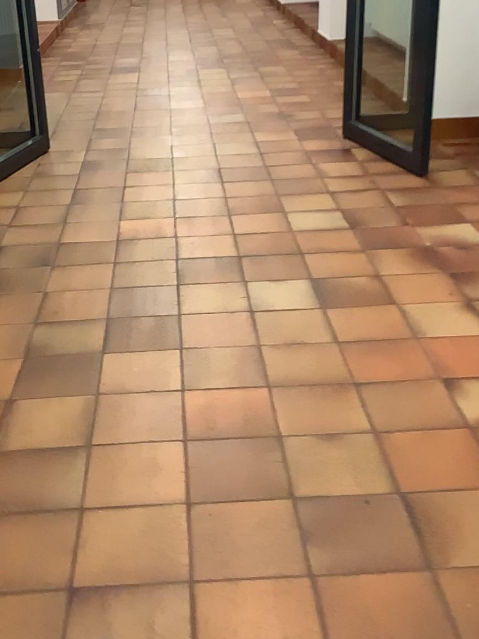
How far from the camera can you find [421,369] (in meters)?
2.64

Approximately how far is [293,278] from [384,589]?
156 cm

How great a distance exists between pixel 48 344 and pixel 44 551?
38.0 inches

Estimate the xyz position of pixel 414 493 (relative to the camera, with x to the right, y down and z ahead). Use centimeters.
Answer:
(40, 40, 211)

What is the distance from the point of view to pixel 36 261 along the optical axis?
3422 mm

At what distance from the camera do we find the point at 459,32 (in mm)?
4772

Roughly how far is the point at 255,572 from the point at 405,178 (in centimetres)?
276

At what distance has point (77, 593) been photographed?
183 cm

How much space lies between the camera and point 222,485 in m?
2.16

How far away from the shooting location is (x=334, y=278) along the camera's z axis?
3.24 meters

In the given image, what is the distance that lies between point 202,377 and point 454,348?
2.57 feet

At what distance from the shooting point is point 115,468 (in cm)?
222

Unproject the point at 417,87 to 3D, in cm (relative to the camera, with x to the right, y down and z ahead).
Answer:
(89, -115, 434)

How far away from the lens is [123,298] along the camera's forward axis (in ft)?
10.1

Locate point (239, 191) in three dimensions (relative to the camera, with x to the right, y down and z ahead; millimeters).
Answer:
(0, -602, 4102)

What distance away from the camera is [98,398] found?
2.51 meters
